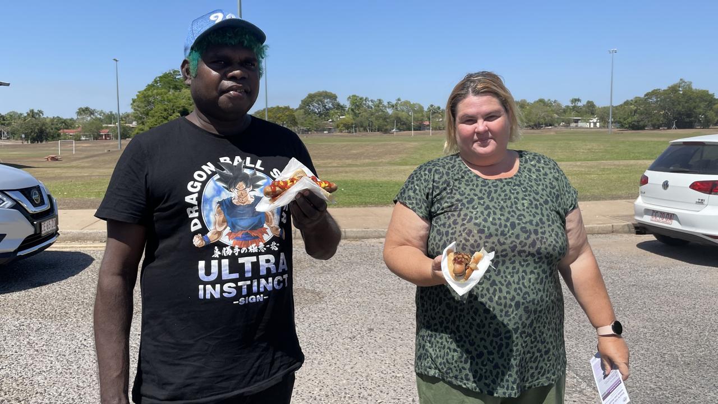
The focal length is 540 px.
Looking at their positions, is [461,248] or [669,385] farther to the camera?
[669,385]

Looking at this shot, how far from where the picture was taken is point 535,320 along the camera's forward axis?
6.64 feet

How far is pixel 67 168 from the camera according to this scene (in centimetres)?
2859

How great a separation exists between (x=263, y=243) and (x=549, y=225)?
41.3 inches

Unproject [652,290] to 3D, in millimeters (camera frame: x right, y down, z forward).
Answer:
(3170, 962, 5879)

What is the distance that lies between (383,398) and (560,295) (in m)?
1.69

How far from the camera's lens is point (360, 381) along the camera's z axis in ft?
12.1

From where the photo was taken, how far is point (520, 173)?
6.91ft

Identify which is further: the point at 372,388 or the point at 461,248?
the point at 372,388

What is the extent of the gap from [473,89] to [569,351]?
2.90 m

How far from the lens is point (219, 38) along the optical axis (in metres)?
1.76

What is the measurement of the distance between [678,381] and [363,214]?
23.0 feet

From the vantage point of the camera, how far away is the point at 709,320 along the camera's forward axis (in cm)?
493

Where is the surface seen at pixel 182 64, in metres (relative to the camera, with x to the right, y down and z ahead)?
(-0.61, -0.48, 1.89)

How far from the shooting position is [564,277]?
226 centimetres

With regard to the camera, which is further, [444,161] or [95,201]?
[95,201]

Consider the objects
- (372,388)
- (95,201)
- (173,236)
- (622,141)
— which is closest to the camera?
(173,236)

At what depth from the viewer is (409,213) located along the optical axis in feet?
6.80

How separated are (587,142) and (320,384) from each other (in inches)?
1800

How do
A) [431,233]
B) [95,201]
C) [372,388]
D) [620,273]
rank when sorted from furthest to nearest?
[95,201]
[620,273]
[372,388]
[431,233]

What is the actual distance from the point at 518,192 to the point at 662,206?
658 cm

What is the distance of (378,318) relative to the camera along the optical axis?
4930 mm

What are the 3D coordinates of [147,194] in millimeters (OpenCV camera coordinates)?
(-655, -22, 1681)
